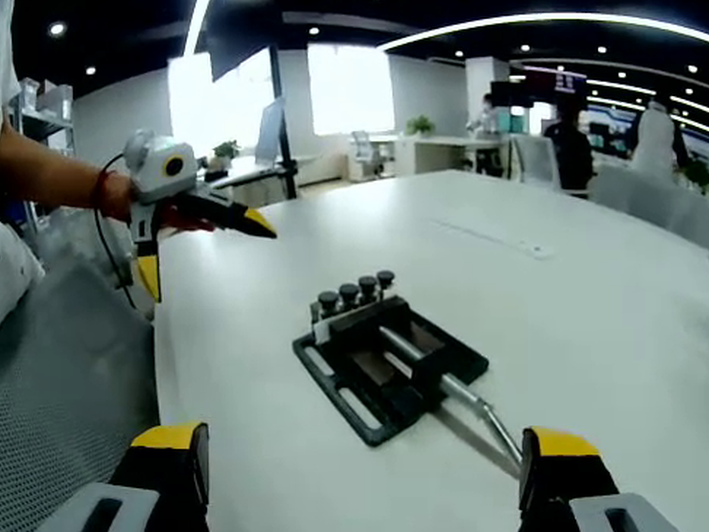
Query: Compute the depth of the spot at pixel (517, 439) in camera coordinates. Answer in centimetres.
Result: Approximately 18.8 centimetres.
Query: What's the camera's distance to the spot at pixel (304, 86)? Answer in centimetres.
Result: Approximately 415.5 centimetres.
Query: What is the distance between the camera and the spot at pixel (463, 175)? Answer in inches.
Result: Approximately 46.5 inches.
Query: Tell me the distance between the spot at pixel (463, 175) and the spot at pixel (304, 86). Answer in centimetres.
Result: Approximately 400.2 centimetres.
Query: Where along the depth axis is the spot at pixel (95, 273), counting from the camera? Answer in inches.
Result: Approximately 12.1 inches.
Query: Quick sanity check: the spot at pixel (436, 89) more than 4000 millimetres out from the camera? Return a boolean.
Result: True
